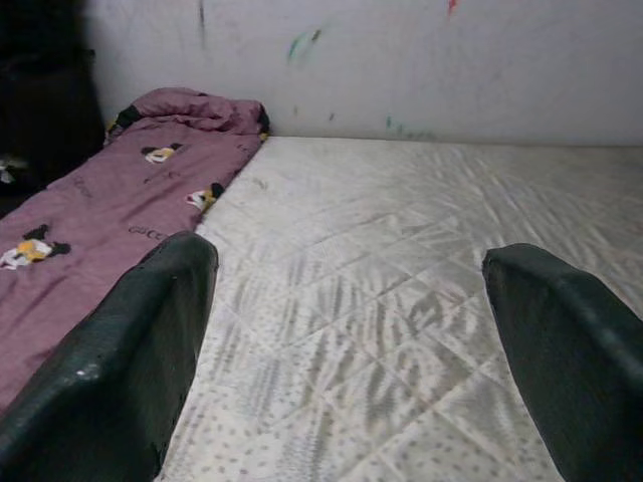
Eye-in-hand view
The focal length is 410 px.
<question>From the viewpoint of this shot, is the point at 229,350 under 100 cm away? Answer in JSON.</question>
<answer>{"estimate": true}</answer>
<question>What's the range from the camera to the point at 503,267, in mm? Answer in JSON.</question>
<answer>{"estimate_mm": 94}</answer>
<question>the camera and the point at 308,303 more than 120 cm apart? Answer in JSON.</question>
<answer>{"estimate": false}</answer>
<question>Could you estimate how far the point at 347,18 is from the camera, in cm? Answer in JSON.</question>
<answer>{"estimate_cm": 118.4}</answer>
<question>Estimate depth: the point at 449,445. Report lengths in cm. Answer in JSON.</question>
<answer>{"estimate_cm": 46.2}</answer>
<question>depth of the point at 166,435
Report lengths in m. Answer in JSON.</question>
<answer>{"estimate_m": 0.072}</answer>
